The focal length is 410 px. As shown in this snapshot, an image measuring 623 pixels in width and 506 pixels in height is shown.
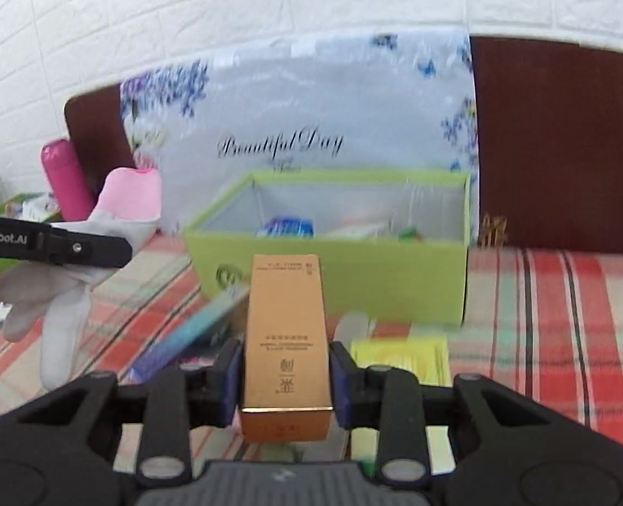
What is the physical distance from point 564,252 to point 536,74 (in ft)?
0.686

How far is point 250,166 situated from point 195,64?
15.7 centimetres

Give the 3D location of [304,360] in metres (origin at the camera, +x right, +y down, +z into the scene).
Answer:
(-0.002, 0.035, 0.130)

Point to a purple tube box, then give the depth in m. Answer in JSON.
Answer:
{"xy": [182, 345], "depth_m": 0.332}

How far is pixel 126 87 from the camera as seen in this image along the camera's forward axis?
0.534 metres

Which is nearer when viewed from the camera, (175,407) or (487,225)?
(175,407)

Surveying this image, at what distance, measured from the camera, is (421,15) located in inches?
15.25

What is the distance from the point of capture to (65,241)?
0.543ft

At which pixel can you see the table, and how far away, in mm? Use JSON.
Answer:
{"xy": [586, 334], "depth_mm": 311}

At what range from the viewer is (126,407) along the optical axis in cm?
8.3

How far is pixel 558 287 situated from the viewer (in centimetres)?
37.0

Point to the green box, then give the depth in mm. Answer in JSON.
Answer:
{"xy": [337, 274], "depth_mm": 367}

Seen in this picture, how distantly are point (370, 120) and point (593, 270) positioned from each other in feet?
1.002

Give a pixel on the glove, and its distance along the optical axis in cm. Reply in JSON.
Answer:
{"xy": [71, 279], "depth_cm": 19.6}

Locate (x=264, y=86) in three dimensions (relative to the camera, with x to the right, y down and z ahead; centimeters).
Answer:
(-5.4, -20.1, 46.6)

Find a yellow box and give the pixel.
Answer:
(398, 356)

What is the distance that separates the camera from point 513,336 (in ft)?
1.100

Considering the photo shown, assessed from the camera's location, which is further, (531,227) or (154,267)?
(154,267)

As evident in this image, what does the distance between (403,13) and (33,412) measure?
1.547ft

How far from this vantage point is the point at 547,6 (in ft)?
1.085

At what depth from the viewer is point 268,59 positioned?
1.469 ft

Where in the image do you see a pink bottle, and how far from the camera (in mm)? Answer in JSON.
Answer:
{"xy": [66, 180], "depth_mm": 589}

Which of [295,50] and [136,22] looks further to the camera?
[136,22]
